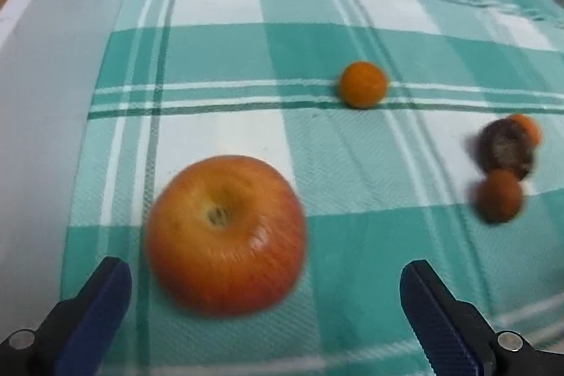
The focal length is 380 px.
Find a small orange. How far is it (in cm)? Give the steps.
Location: (364, 85)
Endpoints: (345, 68), (378, 101)
Size in the image = √((378 − 345)² + (101 − 68)²) = 47 px
Actual size ≈ 3.0 cm
Depth = focal length × actual size ÷ size in the image = 380 × 3.0 ÷ 47 = 24.3 cm
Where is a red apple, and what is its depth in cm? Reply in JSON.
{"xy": [225, 230], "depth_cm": 13.3}
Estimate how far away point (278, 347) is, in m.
0.149
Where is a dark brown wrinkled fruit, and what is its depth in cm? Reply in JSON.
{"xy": [505, 145], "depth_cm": 20.2}
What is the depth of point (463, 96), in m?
0.260
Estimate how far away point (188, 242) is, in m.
0.128
